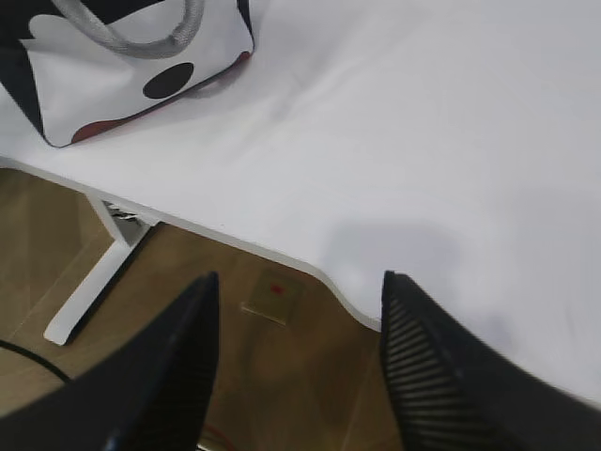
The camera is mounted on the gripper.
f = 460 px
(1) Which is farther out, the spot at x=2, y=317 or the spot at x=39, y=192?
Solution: The spot at x=39, y=192 is more distant.
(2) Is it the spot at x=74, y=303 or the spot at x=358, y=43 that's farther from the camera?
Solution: The spot at x=74, y=303 is deeper.
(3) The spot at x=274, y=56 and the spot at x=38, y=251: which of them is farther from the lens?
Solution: Farther: the spot at x=38, y=251
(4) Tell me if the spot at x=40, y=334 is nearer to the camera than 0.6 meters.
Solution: No.
